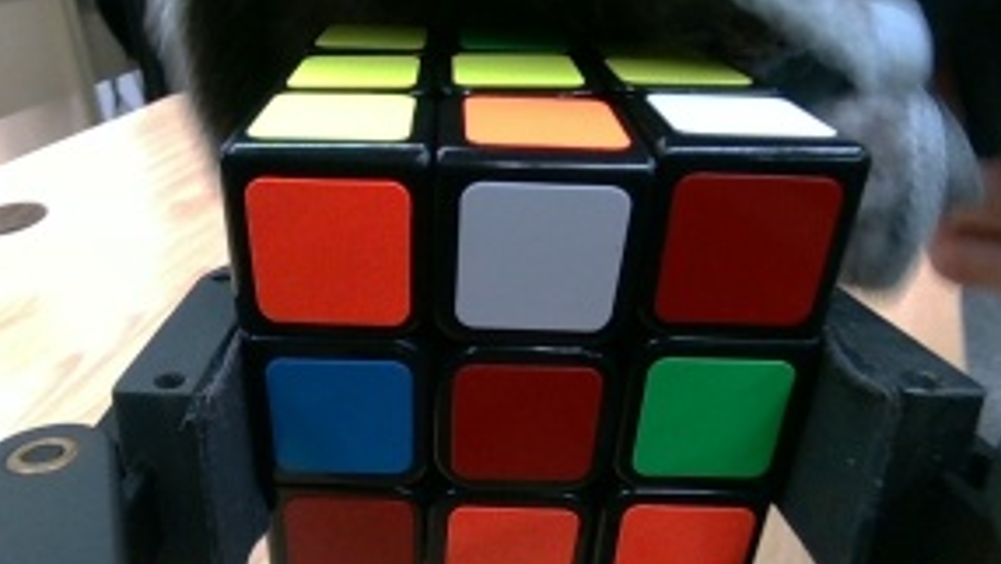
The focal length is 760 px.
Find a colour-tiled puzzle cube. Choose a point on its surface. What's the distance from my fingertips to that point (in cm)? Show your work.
Where the fingertips would meet: at (493, 311), depth ≈ 11.2 cm
Colour-tiled puzzle cube: at (537, 218), depth ≈ 7.5 cm
Forward = object depth - fingertip depth = 7.5 - 11.2 = -3.7 cm
Right of the fingertips ≈ 0.1 cm
Down from the fingertips ≈ -1.0 cm
Distance = sqrt(forward^2 + right^2 + down^2) = sqrt((-3.7)^2 + 0.1^2 + (-1.0)^2) = 3.8 cm
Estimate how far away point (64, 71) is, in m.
1.706
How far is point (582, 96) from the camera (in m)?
0.090
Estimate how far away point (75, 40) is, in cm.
168.9
